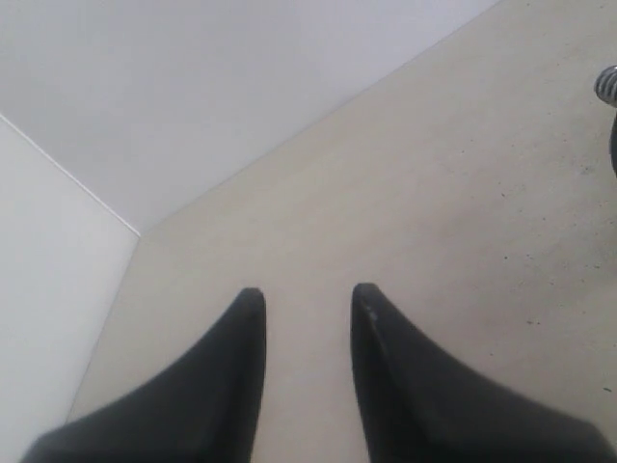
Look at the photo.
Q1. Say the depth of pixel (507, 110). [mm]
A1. 441 mm

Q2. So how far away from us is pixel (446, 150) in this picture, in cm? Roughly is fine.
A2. 45 cm

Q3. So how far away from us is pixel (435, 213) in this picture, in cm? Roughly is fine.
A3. 40 cm

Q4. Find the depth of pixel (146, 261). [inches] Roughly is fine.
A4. 26 in

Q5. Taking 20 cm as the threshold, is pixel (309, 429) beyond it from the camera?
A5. Yes

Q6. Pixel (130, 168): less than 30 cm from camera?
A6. No

